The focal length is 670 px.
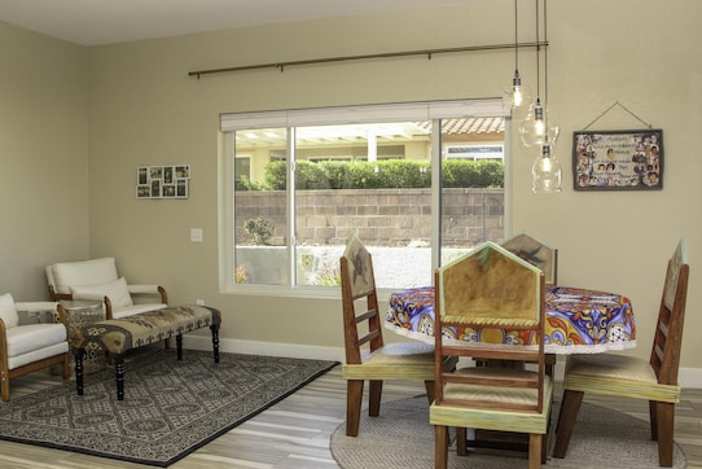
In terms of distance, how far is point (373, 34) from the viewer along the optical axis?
5.20m

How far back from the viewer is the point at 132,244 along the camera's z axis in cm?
609

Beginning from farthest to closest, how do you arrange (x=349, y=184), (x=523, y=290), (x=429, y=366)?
1. (x=349, y=184)
2. (x=429, y=366)
3. (x=523, y=290)

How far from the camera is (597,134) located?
15.2ft

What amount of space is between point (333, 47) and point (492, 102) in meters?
1.34

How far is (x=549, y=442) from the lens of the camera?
338cm

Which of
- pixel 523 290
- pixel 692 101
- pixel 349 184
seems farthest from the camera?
pixel 349 184

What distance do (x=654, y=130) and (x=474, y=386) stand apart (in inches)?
103

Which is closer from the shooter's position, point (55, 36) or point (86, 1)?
point (86, 1)

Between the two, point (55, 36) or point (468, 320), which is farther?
point (55, 36)

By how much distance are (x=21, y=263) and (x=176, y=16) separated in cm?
238

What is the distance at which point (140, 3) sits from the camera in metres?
4.99

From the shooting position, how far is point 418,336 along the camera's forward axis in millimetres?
3115

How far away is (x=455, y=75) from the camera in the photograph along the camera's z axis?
4975mm

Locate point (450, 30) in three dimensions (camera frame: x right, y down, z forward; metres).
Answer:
(0.73, -1.51, 4.99)

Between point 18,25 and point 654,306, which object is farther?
point 18,25

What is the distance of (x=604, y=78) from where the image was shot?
4631mm

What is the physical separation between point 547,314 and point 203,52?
4.02 metres

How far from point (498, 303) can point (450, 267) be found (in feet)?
0.78

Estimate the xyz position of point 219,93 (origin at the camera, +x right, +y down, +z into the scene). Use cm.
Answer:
(-110, -118, 571)

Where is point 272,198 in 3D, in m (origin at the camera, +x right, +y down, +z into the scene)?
(-0.66, -0.30, 5.70)

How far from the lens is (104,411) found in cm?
402

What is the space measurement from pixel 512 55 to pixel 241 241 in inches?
106
